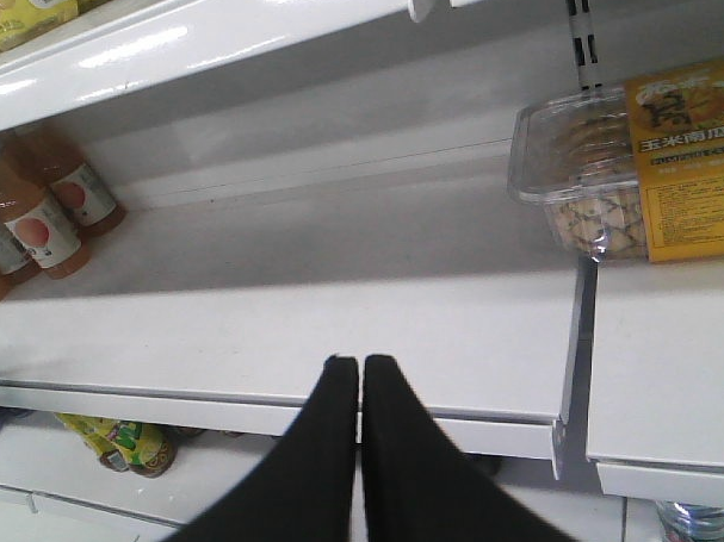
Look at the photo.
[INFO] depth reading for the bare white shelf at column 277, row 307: 598 millimeters
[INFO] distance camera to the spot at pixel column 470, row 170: 659 millimeters
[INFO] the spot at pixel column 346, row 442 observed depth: 84 millimeters
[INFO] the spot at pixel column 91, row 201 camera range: 925 millimeters
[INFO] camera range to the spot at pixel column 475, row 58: 595 millimeters
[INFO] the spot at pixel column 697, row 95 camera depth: 423 millimeters
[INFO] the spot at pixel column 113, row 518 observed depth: 896 millimeters
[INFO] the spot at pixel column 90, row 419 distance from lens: 839 millimeters
